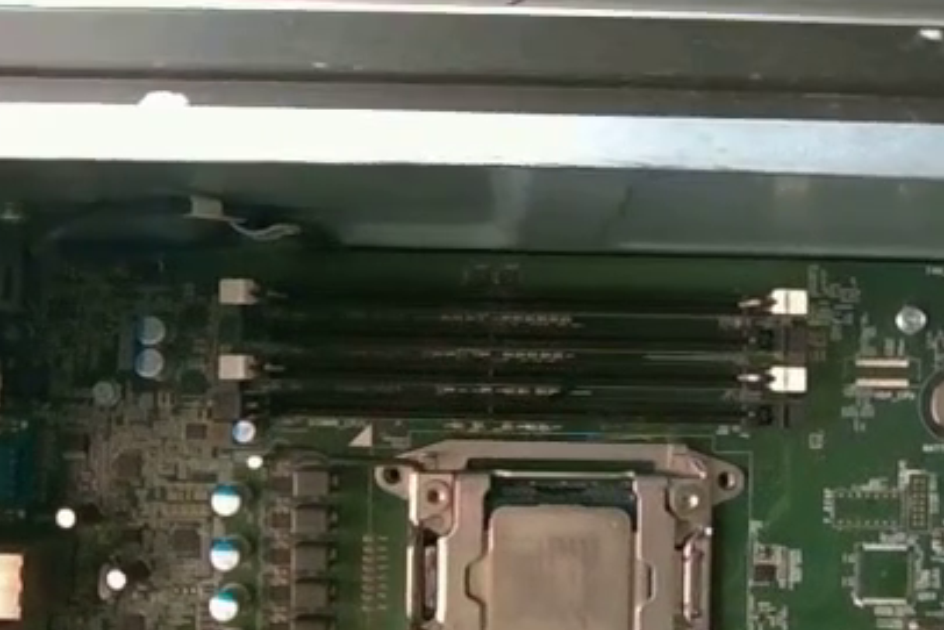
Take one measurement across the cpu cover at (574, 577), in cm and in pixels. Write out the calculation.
True size ≈ 8.3 cm
Opposite edges: (405, 574), (707, 580)
Apparent size = √((707 − 405)² + (580 − 574)²) = 302 px
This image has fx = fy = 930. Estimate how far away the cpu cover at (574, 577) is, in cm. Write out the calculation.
Depth = focal length × true size ÷ apparent size = 930 × 8.3 ÷ 302 = 25.6 cm
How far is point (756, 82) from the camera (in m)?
0.112
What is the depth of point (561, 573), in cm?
25.1
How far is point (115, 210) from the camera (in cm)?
20.6
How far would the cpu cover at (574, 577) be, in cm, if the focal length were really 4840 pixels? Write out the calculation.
Depth = focal length × true size ÷ apparent size = 4840 × 8.3 ÷ 302 = 133.0 cm
